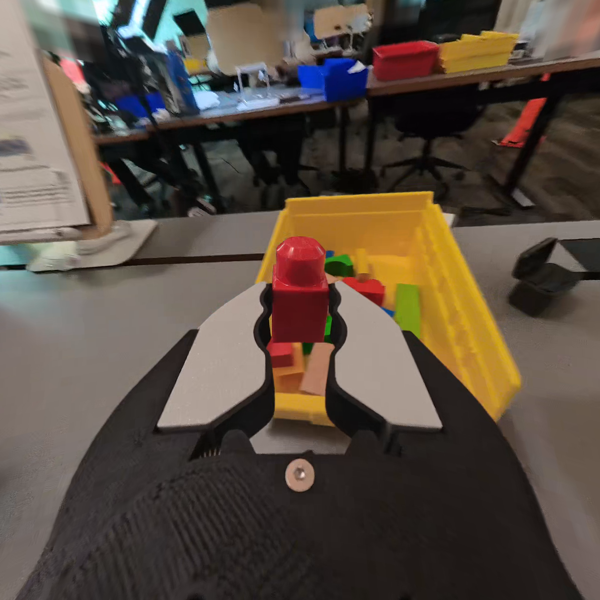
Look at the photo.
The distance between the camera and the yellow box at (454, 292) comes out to 0.257m.
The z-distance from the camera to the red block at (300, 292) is 0.132m.
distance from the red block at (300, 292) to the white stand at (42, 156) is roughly 0.491m
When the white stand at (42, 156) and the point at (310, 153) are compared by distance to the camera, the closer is the white stand at (42, 156).
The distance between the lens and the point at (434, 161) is 1.961m.
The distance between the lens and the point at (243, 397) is 0.069m.
